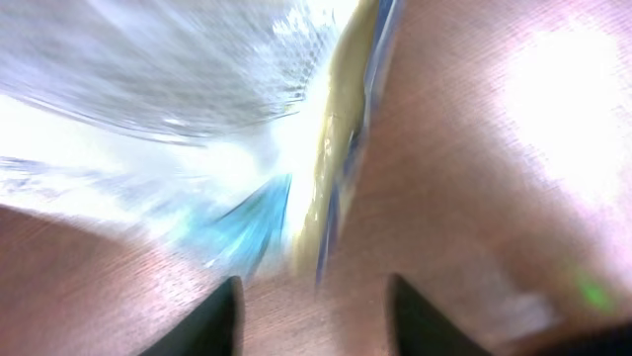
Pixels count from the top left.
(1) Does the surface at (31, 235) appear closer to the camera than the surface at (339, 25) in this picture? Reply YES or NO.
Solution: NO
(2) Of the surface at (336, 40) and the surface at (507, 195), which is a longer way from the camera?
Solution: the surface at (507, 195)
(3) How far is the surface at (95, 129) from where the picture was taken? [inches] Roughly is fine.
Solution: approximately 6 in
